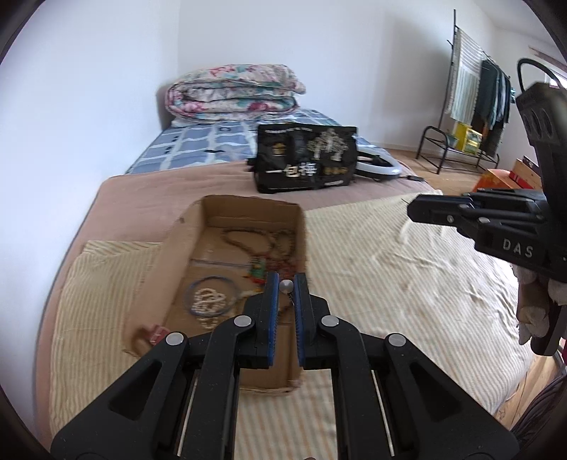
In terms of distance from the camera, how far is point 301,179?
1.548ft

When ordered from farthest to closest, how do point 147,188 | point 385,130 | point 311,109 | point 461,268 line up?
point 385,130
point 311,109
point 147,188
point 461,268

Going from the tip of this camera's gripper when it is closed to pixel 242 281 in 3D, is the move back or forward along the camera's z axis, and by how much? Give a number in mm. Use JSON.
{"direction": "forward", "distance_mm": 147}

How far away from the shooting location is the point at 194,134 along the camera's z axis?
86.1 centimetres

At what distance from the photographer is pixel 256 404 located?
161 millimetres

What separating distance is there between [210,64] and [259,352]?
166.5cm

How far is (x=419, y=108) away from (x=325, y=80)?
1.112 m

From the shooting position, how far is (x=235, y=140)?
78.1 centimetres

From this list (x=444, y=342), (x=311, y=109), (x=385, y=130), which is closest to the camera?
(x=444, y=342)

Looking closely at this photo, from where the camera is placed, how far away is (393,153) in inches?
72.16

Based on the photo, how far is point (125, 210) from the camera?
1.261ft

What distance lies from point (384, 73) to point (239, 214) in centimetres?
194.8

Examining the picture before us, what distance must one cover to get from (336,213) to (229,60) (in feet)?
4.719

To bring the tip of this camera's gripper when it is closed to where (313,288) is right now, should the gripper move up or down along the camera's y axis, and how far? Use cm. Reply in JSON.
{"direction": "down", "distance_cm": 5.3}

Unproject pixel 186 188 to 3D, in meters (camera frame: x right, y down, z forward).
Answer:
(-0.227, -0.079, 0.466)

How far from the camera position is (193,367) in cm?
6.3

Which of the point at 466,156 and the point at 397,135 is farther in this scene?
the point at 466,156

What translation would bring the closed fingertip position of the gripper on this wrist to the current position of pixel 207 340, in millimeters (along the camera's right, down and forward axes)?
(-29, 9, -60)

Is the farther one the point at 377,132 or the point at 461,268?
the point at 377,132

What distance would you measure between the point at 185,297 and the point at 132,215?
0.249 metres

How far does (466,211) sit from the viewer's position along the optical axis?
0.347 feet

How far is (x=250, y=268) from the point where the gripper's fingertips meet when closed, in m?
0.171

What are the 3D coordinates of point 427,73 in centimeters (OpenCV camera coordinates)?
(144.9, -151.2, 144.7)

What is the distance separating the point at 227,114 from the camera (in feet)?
3.344

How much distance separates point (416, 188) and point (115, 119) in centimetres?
95.4

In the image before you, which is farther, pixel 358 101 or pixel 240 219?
pixel 358 101

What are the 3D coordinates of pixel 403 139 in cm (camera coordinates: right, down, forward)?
(124.1, -87.3, 191.6)
